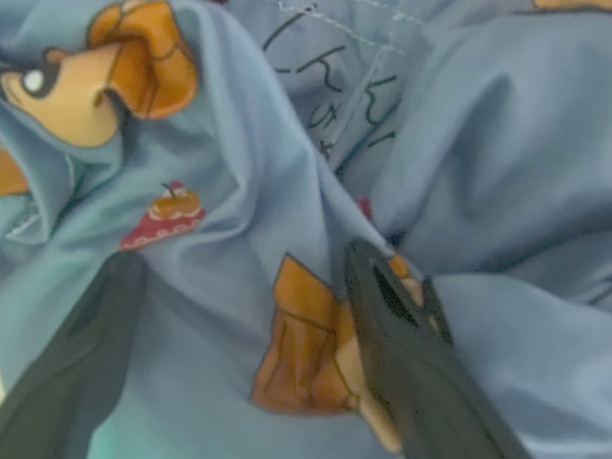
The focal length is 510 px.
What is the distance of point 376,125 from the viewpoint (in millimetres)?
98

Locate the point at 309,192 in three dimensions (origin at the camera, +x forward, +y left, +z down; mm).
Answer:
(90, -1, -6)

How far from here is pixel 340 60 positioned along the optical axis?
0.310ft

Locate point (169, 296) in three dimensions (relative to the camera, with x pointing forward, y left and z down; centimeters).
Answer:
(9.7, 2.6, 1.3)

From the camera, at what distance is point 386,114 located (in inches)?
3.83

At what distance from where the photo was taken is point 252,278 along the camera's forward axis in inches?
3.71

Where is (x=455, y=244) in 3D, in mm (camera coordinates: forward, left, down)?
(96, -27, 3)

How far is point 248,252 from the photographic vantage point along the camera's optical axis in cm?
9.3

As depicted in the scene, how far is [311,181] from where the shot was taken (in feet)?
0.292

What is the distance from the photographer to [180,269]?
9.3 centimetres

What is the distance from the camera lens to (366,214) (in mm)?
94

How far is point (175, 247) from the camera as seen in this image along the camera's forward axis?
0.304ft
